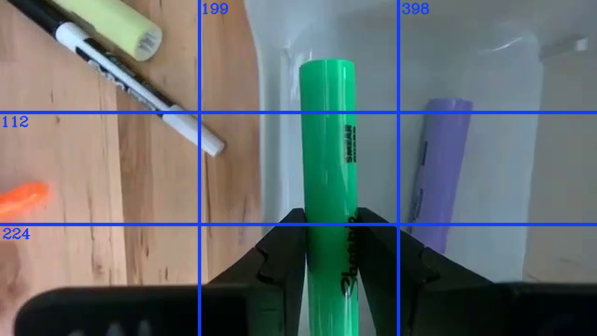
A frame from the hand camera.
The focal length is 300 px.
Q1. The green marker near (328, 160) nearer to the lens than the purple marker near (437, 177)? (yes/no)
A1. Yes

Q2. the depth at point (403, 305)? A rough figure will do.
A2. It's roughly 65 millimetres from the lens.

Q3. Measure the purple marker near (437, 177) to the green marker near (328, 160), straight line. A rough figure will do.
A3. About 69 millimetres.

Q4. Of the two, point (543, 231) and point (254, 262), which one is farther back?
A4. Point (543, 231), I'd say.

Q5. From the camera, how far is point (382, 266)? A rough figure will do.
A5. The camera is 77 millimetres from point (382, 266).

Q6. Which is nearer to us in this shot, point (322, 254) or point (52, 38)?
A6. Point (322, 254).

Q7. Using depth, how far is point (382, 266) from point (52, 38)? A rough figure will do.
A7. approx 182 millimetres

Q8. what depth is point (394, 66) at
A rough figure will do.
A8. Point (394, 66) sits about 143 millimetres away.

